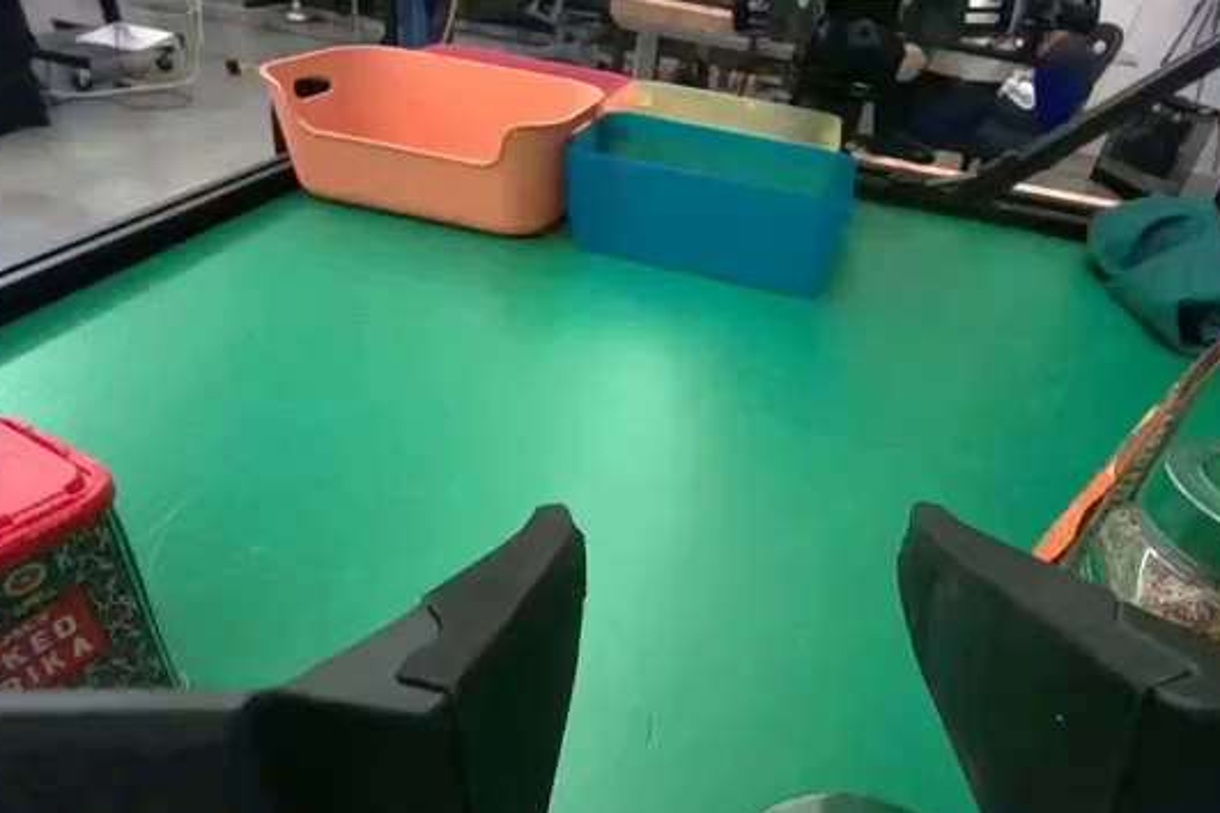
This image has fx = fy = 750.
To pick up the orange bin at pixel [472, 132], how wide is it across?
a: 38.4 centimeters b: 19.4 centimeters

b

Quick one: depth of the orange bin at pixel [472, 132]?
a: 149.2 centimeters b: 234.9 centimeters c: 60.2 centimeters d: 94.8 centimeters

c

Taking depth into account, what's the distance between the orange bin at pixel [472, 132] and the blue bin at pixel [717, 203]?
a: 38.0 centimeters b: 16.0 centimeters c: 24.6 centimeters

c

